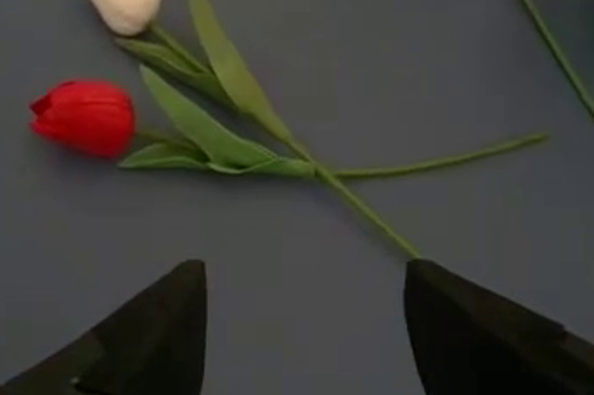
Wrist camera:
The red tulip at <85, 116> measures 4.5 centimetres across.
